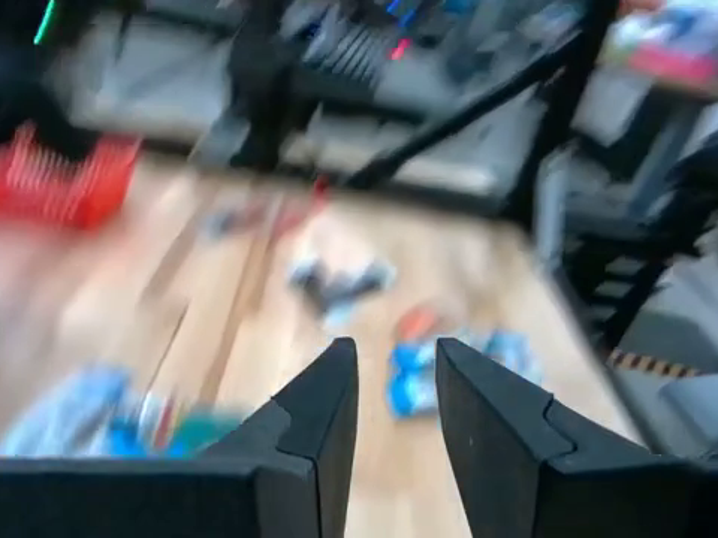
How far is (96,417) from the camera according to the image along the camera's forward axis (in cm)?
28.2

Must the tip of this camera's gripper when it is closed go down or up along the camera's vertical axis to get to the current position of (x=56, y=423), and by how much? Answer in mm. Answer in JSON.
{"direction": "down", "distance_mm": 67}

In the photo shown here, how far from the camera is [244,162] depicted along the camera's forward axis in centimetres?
63.3

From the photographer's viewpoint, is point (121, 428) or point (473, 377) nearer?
point (473, 377)

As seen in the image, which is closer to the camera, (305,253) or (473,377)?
(473,377)

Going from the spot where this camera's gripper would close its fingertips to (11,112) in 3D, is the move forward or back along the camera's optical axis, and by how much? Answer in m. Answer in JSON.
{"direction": "forward", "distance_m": 0.103}

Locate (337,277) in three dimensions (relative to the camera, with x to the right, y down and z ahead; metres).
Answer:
(-0.021, 0.008, 0.476)

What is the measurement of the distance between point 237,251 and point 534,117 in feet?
1.362

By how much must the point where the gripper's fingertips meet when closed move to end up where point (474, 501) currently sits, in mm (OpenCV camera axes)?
(11, 19, -28)

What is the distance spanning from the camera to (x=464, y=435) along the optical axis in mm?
86

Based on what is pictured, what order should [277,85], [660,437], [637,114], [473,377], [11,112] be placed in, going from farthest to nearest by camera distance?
[637,114] > [277,85] > [660,437] > [11,112] > [473,377]

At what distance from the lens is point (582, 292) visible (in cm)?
71.3

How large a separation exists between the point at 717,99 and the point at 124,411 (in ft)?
6.997

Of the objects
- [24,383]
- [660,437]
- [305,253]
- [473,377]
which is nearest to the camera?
[473,377]

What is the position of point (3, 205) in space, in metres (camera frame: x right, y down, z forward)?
(-0.320, -0.057, 0.430)

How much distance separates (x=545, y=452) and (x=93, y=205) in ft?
1.548

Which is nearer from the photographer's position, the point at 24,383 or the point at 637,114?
the point at 24,383

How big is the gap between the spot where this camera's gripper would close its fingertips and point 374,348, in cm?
29.4

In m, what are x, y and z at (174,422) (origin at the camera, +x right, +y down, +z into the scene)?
(-0.113, 0.094, 0.293)

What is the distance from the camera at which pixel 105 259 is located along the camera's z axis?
1.411 feet

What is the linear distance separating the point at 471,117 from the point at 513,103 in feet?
0.215

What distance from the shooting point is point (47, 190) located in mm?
422

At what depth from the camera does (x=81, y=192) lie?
1.395ft

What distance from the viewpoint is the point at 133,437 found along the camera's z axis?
277 mm

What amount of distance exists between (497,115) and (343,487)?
23.90 inches

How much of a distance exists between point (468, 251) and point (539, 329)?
5.61 inches

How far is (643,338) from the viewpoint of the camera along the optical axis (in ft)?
6.949
